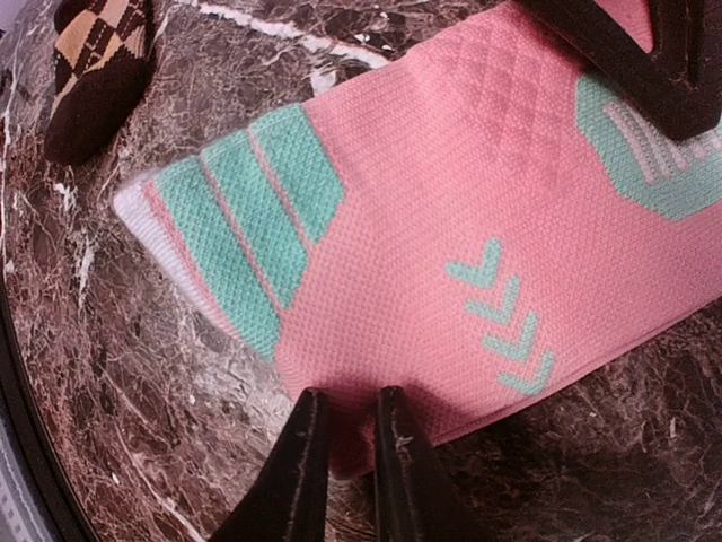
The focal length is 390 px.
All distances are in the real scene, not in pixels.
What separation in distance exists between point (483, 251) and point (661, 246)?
0.143 feet

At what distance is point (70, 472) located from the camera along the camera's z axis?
0.136 metres

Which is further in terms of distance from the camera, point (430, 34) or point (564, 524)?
point (430, 34)

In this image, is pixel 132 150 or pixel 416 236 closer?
pixel 416 236

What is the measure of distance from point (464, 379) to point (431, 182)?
46 mm

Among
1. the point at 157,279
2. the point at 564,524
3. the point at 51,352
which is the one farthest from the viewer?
the point at 51,352

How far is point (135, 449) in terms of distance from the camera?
12.2 centimetres

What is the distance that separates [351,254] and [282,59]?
80 millimetres

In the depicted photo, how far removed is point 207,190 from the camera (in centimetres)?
8.8

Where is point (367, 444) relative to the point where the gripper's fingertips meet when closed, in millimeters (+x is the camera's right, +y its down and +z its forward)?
(3, 13, 10)

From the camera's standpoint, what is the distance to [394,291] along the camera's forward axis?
0.090 m

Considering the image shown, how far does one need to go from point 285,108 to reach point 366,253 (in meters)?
0.042

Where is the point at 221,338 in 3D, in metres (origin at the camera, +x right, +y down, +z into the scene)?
(-0.040, 0.020, 0.114)

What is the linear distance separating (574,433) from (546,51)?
9.7 centimetres

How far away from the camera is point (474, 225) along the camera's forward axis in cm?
8.4

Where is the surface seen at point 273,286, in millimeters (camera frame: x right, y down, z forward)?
(-18, 3, 92)

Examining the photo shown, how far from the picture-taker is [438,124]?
0.086m

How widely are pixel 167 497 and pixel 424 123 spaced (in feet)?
0.489

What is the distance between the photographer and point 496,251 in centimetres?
8.2

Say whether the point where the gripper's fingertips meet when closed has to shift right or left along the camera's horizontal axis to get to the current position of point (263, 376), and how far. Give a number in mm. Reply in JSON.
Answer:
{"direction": "left", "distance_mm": 26}

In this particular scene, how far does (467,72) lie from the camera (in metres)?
0.083

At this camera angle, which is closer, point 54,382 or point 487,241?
point 487,241

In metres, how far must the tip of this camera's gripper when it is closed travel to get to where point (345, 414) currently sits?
0.011

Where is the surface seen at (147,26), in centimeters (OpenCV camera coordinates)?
(-10.4, -12.6, 15.3)

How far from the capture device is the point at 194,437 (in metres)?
0.114

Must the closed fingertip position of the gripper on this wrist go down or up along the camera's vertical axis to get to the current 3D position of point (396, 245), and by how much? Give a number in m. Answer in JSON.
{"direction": "up", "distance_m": 0.036}

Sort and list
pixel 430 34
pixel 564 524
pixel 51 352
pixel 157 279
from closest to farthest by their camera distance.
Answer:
pixel 564 524 < pixel 430 34 < pixel 157 279 < pixel 51 352
